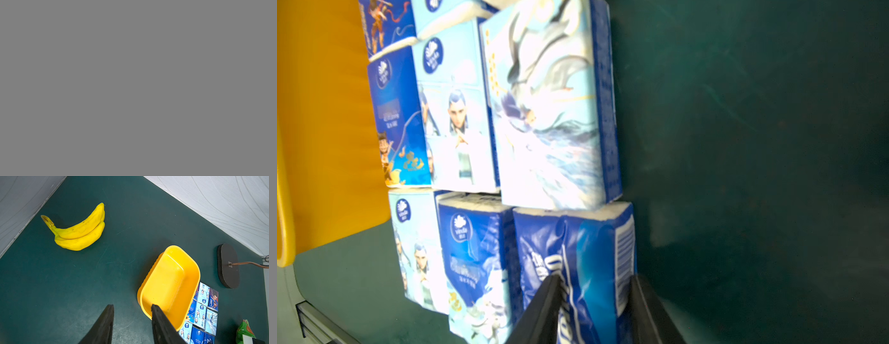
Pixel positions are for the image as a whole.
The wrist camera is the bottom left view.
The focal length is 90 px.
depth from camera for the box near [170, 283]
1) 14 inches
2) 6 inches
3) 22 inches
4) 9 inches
1)
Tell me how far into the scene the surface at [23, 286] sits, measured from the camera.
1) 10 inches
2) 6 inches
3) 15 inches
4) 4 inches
1)
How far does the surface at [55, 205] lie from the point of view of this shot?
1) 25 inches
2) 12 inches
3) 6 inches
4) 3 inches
2)
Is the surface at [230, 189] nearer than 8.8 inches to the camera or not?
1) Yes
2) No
2)
